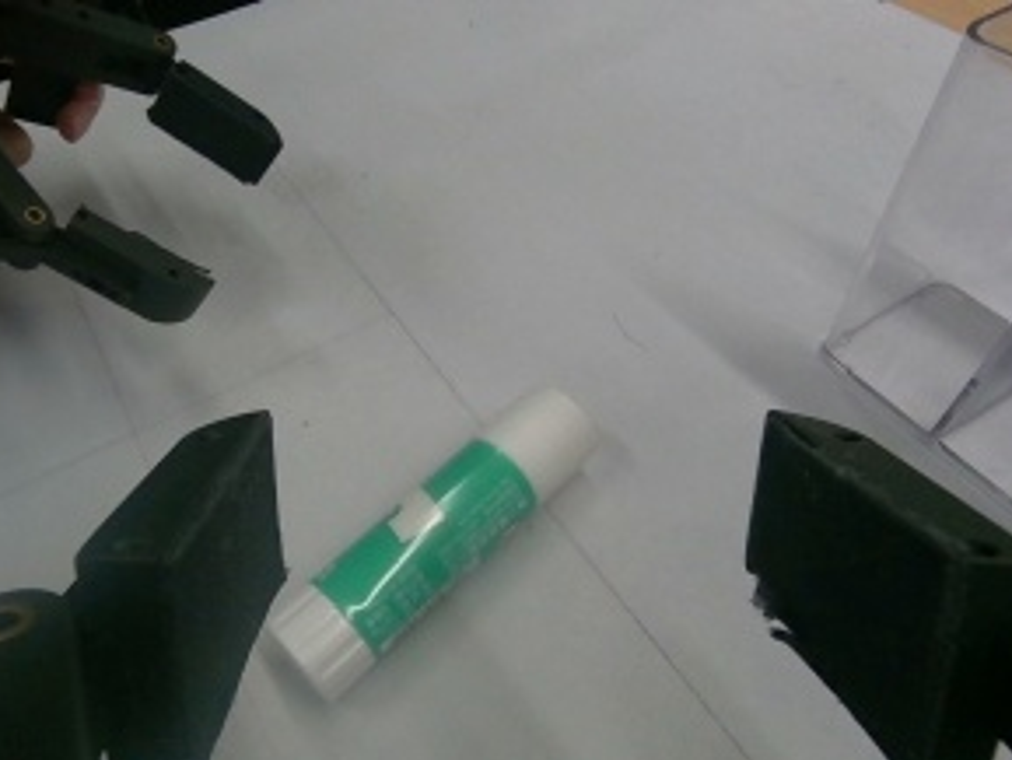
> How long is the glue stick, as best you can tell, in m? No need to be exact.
0.09
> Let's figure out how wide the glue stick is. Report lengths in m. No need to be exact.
0.02
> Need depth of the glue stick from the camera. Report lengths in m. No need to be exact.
0.18
